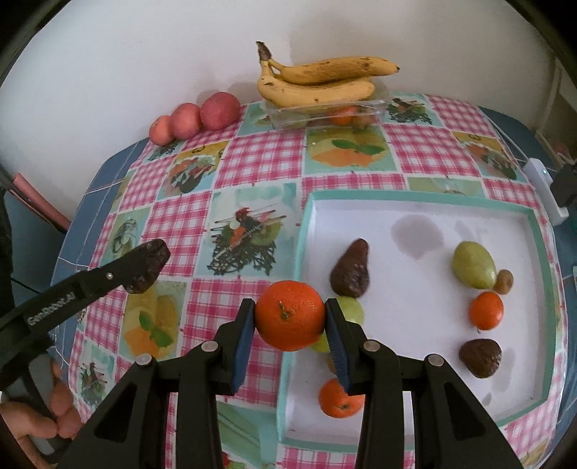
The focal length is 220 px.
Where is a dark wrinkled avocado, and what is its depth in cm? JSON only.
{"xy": [349, 276], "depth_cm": 17.0}
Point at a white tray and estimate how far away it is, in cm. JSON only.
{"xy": [415, 303], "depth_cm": 17.1}
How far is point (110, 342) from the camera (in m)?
0.226
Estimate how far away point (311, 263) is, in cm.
21.2
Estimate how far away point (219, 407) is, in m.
0.170
